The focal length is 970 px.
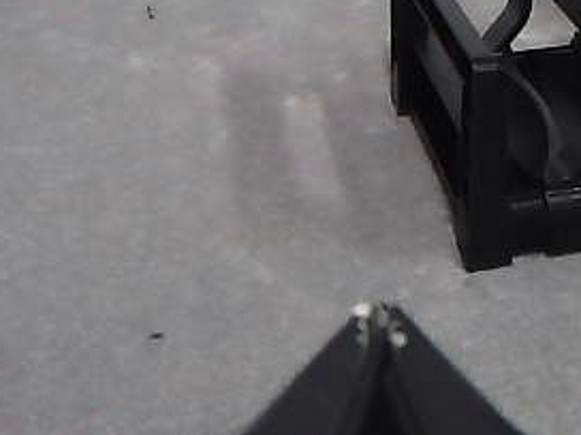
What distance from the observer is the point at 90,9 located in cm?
51.7

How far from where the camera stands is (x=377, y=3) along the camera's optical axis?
506mm

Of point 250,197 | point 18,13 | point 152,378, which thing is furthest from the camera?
point 18,13

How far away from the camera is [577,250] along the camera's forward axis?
12.89 inches

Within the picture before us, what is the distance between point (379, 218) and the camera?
13.83 inches

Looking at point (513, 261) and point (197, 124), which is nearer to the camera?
point (513, 261)

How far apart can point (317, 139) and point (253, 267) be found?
0.08m

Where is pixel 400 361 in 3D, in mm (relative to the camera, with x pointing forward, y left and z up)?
(112, -13, -17)

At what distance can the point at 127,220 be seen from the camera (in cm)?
36.2

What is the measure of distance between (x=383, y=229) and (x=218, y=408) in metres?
0.10

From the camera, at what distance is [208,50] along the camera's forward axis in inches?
18.56

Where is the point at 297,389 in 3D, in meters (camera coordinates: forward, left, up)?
(0.106, -0.001, -0.018)

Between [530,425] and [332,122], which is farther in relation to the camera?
[332,122]

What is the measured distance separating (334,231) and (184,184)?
0.217 feet

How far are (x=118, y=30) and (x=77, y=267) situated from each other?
0.618 feet

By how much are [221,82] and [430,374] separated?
34.8 centimetres

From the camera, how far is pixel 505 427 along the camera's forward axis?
95 millimetres

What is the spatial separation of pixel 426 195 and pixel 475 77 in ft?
0.28

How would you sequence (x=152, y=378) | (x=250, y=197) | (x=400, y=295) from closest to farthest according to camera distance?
1. (x=152, y=378)
2. (x=400, y=295)
3. (x=250, y=197)

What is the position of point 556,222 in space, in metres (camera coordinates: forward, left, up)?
(0.321, -0.089, -0.002)

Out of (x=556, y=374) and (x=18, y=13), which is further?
(x=18, y=13)

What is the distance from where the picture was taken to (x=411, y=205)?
0.36 metres

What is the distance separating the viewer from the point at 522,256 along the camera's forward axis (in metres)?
0.33
